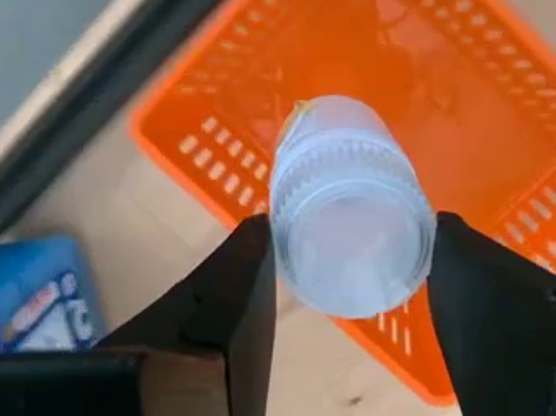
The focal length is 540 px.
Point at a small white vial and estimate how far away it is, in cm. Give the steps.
Position in the image: (350, 208)
Edges: (270, 207), (431, 207)
Span in the image = 431 - 270 = 161 px
Real span: about 3.1 cm
Depth = focal length * real span / span in the image = 540 * 3.1 / 161 = 10.4 cm
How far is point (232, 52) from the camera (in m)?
0.193
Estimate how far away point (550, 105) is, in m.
0.190
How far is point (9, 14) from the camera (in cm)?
91.6
